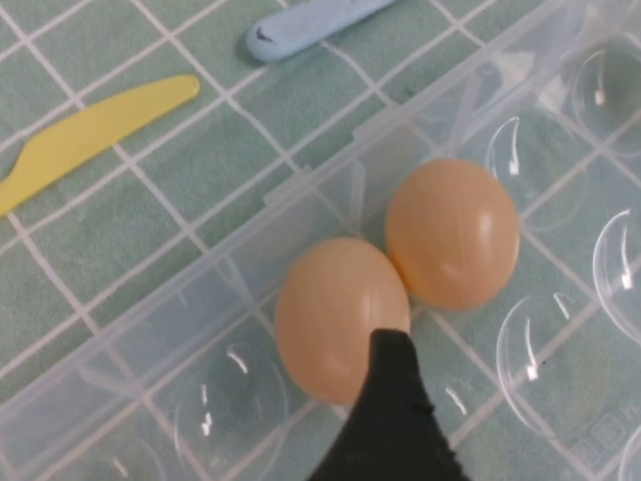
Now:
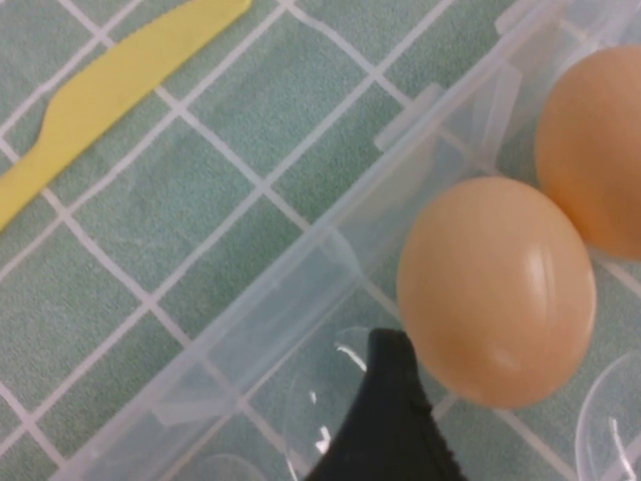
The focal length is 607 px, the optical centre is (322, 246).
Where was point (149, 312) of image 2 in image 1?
[80, 319]
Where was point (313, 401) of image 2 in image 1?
[204, 402]
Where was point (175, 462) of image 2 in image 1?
[84, 440]
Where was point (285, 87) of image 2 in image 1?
[216, 157]
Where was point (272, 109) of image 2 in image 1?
[204, 172]
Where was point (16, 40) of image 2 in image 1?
[4, 93]
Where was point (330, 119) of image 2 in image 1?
[247, 185]
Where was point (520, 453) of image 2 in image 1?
hidden
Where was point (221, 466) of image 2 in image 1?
[121, 447]
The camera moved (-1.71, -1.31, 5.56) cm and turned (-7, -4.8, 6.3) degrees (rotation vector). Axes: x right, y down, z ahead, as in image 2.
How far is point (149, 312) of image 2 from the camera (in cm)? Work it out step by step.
In image 1: (80, 319)
Lens distortion: small
Without the rotation = (80, 319) rotated by (7, 4.8, -6.3) degrees = (144, 266)
Shift in y = 266 - 312 = -46 px
Pixels from centre = 266 - 246 = 20 px
Depth = (focal length * move down - pixels from centre * move ahead) / shift = (607 * (-1.31) - 20 * 5.56) / (-46) = (-795.17 - 111.2) / (-46) = -906.37 / (-46) = 19.7 cm
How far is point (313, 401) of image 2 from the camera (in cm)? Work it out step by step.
In image 1: (204, 402)
Lens distortion: small
Without the rotation = (204, 402) rotated by (7, 4.8, -6.3) degrees = (271, 333)
Shift in y = 333 - 401 = -68 px
Pixels from centre = 333 - 246 = 87 px
Depth = (focal length * move down - pixels from centre * move ahead) / shift = (607 * (-1.31) - 87 * 5.56) / (-68) = (-795.17 - 483.72) / (-68) = -1278.89 / (-68) = 18.8 cm
